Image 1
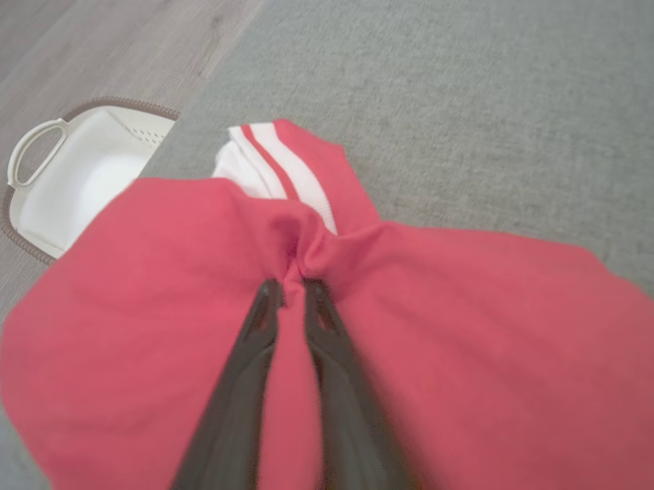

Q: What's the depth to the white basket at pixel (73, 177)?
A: 438 mm
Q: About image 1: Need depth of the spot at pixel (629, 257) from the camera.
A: 107 mm
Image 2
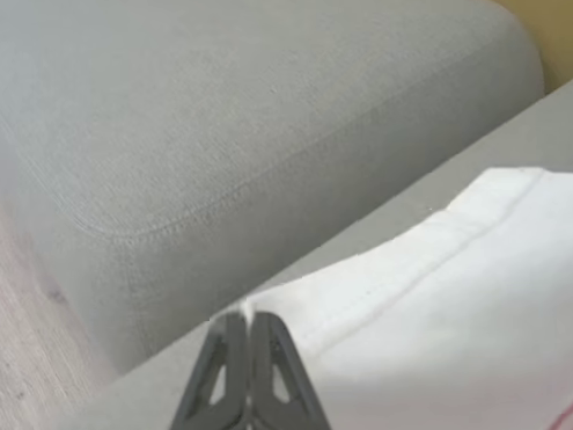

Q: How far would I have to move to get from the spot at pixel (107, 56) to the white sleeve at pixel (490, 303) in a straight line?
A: 633 mm
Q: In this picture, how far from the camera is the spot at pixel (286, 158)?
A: 521 mm
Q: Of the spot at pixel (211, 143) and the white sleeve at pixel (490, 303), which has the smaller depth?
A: the white sleeve at pixel (490, 303)
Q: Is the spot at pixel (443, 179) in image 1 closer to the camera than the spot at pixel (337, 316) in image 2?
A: yep
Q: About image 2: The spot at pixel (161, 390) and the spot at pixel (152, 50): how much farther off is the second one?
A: 360 mm
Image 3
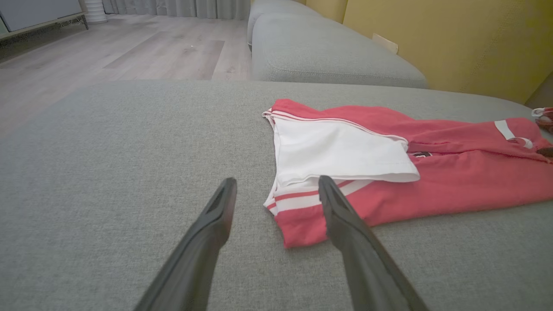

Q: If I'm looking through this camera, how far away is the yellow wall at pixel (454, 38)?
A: 628 mm
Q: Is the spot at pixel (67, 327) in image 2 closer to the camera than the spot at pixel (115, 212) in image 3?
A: nope
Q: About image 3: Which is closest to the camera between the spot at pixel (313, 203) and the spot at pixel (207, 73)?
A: the spot at pixel (313, 203)
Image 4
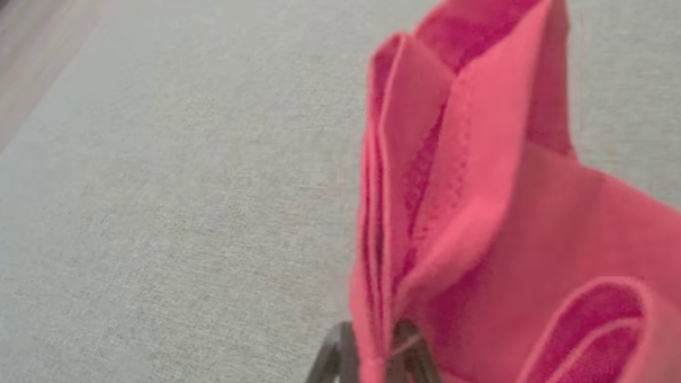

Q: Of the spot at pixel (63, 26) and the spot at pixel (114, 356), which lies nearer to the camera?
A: the spot at pixel (114, 356)
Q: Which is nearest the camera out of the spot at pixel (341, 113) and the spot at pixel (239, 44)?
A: the spot at pixel (341, 113)
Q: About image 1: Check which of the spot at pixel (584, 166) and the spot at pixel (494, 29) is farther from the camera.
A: the spot at pixel (494, 29)
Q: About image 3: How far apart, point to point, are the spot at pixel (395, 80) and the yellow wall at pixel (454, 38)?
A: 232 mm
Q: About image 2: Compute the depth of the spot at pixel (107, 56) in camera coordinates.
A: 688 mm
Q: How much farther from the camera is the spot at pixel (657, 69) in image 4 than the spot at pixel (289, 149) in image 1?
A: 106 mm
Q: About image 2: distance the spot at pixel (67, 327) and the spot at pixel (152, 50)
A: 458 mm
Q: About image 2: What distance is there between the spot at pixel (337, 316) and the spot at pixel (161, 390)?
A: 194 mm
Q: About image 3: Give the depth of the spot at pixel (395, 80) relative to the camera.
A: 640 mm
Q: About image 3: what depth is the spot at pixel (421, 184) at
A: 199 mm
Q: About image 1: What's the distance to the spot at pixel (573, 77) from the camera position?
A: 136 mm
